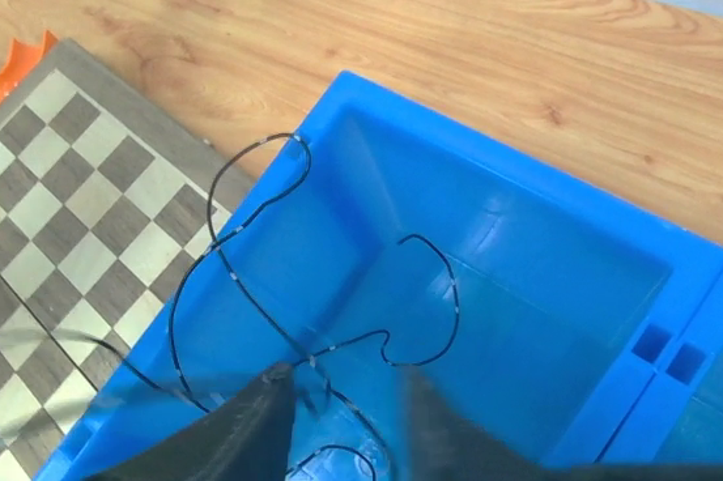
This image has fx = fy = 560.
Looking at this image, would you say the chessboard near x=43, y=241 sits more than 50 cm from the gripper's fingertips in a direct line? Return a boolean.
False
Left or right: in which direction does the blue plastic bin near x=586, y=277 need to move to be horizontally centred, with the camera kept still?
left
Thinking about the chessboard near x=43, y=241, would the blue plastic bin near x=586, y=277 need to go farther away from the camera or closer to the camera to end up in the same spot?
farther
